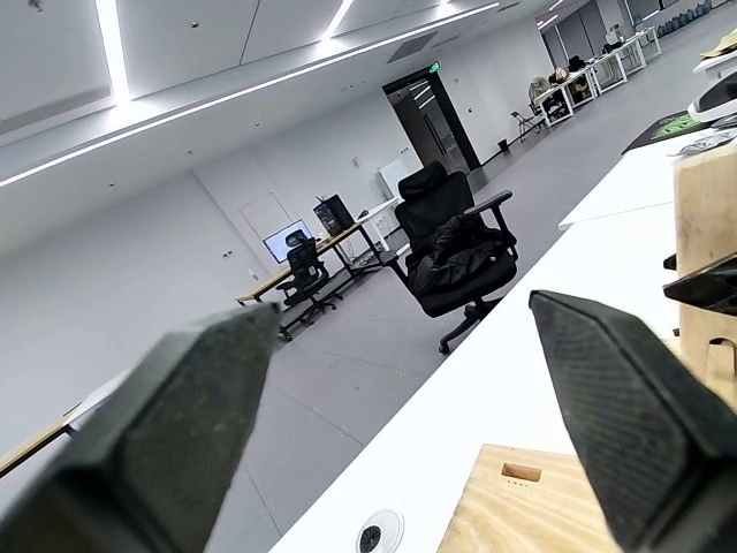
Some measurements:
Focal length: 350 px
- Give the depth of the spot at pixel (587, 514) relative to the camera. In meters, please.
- Around 0.23 m
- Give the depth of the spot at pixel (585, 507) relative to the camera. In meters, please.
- Around 0.24 m
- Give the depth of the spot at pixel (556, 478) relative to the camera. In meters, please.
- Around 0.27 m
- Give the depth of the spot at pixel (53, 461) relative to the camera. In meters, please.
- Around 0.04 m
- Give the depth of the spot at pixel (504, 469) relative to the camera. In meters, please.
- Around 0.30 m
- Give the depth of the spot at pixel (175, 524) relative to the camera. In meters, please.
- Around 0.06 m
